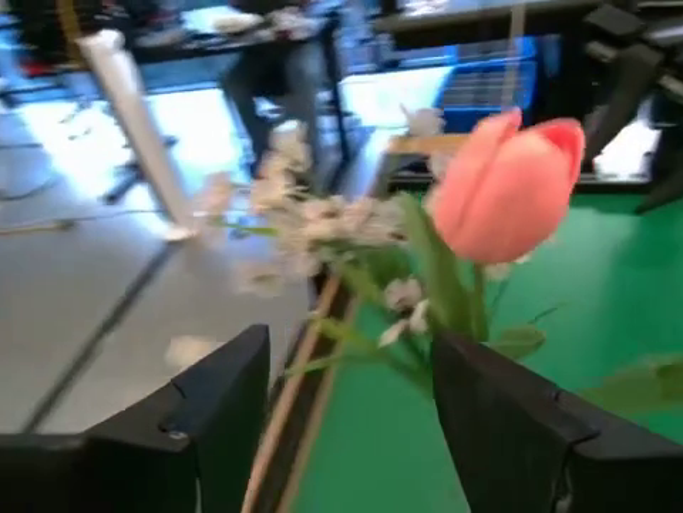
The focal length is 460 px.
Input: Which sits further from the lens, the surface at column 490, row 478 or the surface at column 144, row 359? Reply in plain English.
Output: I'd go with the surface at column 144, row 359.
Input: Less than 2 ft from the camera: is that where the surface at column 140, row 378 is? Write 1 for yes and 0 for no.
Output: 0
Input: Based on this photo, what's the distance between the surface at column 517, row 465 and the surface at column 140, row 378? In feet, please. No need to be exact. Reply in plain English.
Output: About 6 ft, straight-line.
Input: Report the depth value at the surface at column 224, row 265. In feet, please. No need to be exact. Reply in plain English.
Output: 7 ft.
